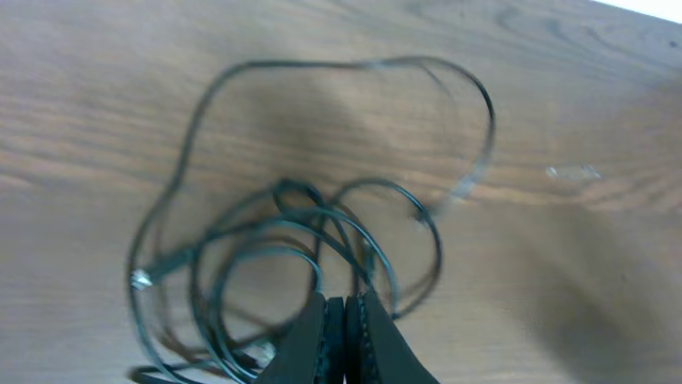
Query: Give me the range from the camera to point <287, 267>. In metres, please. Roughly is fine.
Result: 0.27 m
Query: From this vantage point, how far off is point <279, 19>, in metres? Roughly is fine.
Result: 0.35 m
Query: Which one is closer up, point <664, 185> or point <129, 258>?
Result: point <129, 258>
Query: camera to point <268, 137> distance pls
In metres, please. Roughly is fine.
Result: 0.30 m
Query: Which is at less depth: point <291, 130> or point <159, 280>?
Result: point <159, 280>
